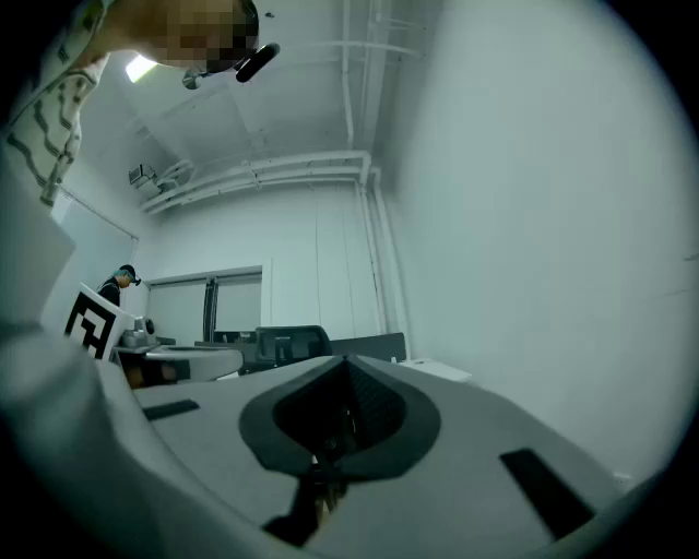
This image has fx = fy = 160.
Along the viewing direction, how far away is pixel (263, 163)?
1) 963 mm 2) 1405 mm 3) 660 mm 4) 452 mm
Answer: 2
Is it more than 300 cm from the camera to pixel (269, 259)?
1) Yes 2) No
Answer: 2
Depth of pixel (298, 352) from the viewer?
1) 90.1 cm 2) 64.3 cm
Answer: 2
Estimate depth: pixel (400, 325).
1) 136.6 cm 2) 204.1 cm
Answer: 1
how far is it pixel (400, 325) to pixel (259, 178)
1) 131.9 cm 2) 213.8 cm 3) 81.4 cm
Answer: 2
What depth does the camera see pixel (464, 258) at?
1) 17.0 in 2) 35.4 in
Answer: 2
